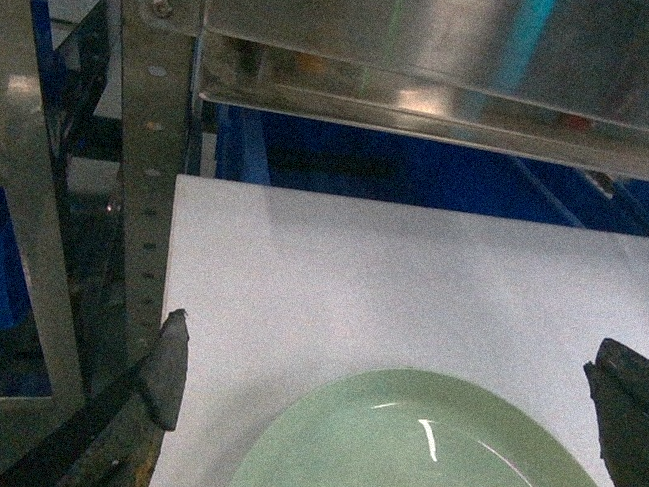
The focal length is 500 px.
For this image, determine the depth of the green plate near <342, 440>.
The camera is 21.9 centimetres from the green plate near <342, 440>.
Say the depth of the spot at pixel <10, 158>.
Roughly 37.3 centimetres from the viewpoint.
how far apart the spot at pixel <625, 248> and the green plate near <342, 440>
Somewhere around 32.9 centimetres.
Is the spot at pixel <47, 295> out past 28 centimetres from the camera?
yes
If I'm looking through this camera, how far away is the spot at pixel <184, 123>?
It's roughly 41.2 centimetres from the lens.
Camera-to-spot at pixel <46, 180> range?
Somewhere near 39.5 centimetres.
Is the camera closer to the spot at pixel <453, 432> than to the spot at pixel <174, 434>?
no
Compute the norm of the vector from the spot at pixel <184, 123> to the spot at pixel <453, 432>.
About 31.4 centimetres.
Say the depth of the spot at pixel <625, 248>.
I'd say 41.6 centimetres.
